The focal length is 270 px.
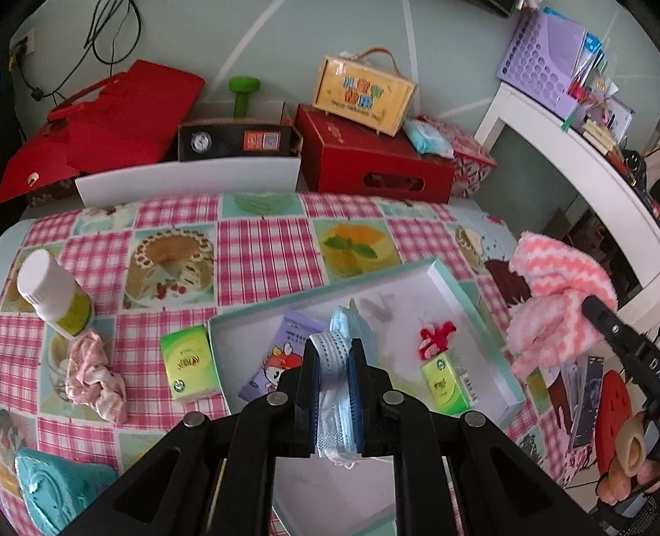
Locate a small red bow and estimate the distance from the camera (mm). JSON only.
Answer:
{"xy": [436, 334], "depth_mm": 270}

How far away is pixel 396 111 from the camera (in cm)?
47.7

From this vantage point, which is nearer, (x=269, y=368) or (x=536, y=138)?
(x=269, y=368)

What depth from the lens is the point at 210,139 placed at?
0.336 m

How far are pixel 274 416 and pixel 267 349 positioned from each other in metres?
0.180

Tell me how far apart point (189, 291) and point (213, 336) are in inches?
2.90

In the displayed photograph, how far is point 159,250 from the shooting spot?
0.278 m

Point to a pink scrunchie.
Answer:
(93,371)

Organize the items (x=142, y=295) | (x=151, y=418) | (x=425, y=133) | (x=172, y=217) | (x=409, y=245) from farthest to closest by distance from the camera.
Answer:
(x=425, y=133), (x=409, y=245), (x=172, y=217), (x=142, y=295), (x=151, y=418)

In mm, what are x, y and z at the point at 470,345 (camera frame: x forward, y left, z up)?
(295, -178, -96)

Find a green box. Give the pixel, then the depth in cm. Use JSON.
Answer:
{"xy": [446, 381], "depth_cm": 22.3}

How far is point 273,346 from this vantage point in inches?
9.46

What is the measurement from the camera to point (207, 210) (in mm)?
329

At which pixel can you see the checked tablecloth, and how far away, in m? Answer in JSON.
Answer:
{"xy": [261, 253], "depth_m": 0.313}

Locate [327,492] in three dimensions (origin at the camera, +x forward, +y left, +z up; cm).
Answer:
(17.0, 0.2, -19.1)

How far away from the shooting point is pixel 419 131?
1.732 feet

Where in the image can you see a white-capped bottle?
[54, 291]

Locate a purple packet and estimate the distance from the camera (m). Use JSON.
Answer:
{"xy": [283, 349], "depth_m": 0.234}

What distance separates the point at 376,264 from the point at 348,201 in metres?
0.123

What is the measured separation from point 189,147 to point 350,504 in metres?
0.474

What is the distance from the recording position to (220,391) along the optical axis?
195mm

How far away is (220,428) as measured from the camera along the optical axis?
0.223ft

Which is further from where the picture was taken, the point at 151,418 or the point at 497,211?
the point at 497,211
